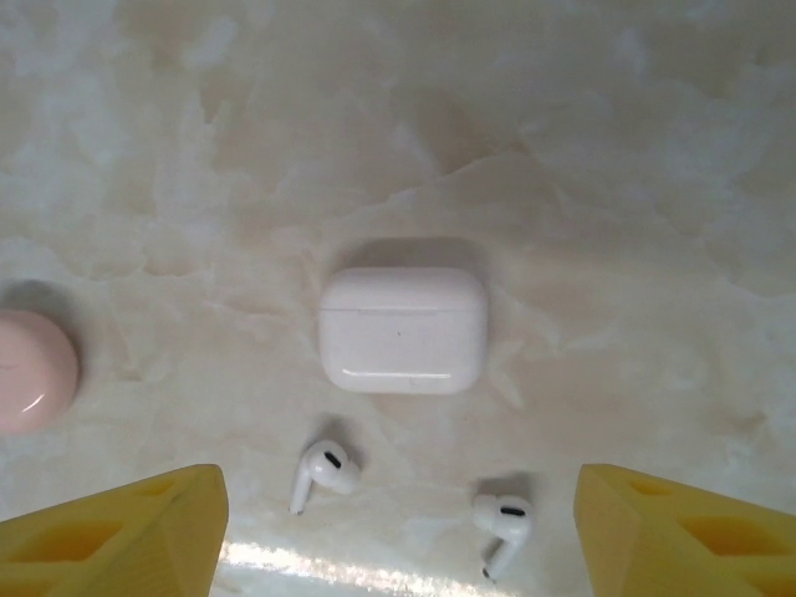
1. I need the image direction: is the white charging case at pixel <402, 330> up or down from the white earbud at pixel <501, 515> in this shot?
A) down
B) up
B
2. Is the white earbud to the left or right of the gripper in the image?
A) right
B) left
A
